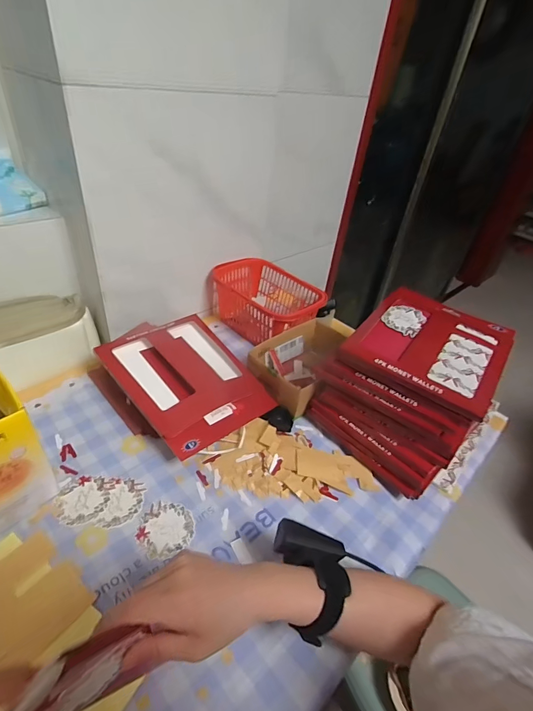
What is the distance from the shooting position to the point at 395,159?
1.59m

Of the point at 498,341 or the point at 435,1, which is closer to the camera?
the point at 498,341

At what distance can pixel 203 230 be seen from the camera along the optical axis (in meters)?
0.71

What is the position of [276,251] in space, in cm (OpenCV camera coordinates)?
(3.2, -32.1, 115.9)

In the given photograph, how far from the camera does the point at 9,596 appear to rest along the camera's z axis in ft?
1.25

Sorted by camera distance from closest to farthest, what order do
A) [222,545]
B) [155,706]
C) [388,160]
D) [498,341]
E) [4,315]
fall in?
[155,706]
[222,545]
[498,341]
[4,315]
[388,160]

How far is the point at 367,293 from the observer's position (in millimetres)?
1756

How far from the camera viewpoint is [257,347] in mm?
655

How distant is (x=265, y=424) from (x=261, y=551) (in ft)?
0.61

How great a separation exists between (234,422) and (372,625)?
12.05 inches

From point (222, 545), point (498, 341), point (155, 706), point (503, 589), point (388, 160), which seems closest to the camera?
point (155, 706)

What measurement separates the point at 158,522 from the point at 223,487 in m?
0.09

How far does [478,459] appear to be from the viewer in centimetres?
57.8

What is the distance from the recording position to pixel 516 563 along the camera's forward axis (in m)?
1.26

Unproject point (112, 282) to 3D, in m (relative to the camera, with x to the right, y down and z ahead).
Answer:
(-0.260, -0.123, 0.629)

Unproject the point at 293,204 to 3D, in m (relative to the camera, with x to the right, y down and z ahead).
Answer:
(0.078, -0.438, 1.086)

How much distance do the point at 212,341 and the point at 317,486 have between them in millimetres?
301

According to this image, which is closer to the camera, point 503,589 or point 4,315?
point 4,315

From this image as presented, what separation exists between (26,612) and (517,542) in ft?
4.89

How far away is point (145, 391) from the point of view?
1.754 ft

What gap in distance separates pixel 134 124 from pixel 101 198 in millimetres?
116

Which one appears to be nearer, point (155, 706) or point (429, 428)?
point (155, 706)

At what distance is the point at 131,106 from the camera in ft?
1.72
